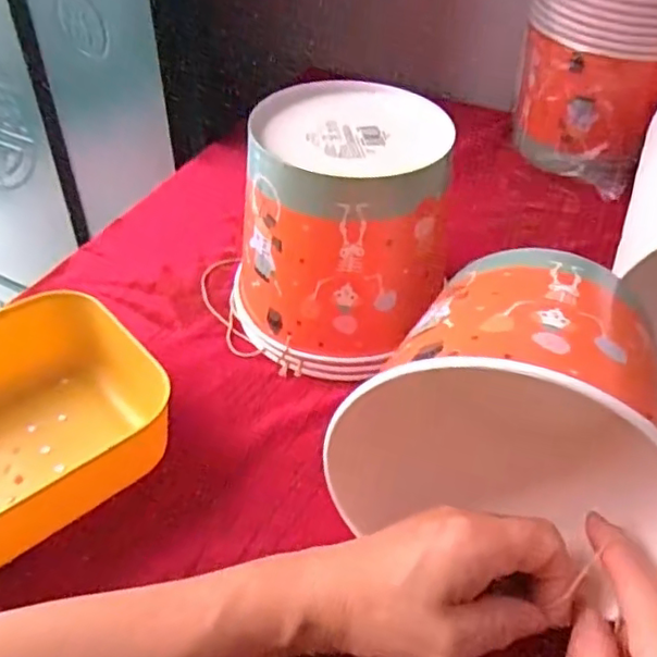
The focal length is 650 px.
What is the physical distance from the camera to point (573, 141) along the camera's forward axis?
25.20 inches

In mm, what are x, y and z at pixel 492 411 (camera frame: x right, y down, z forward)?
(91, 46, 361)

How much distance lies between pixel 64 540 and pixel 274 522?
0.116 meters

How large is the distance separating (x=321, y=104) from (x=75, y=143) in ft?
1.549

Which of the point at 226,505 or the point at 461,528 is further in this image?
the point at 226,505

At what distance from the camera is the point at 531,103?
667mm

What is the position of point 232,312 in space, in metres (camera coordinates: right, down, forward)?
(-0.074, -0.012, 0.501)

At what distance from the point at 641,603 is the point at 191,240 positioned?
1.437 feet

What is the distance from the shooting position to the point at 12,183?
92.0cm

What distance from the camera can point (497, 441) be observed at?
36.2cm

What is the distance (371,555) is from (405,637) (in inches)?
1.44

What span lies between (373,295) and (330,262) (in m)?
0.037

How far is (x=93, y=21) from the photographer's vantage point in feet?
2.224

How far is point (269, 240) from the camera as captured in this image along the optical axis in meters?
0.418

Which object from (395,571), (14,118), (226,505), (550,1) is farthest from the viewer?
(14,118)

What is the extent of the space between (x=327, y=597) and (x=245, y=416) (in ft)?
0.552

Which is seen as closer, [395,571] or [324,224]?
[395,571]

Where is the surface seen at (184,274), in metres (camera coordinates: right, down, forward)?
(-0.121, -0.045, 0.545)

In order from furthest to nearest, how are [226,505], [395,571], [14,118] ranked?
[14,118] → [226,505] → [395,571]

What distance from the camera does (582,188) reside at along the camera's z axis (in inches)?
25.72

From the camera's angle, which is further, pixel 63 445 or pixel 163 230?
pixel 163 230

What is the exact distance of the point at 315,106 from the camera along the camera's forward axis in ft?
1.460

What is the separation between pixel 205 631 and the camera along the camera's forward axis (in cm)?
27.4
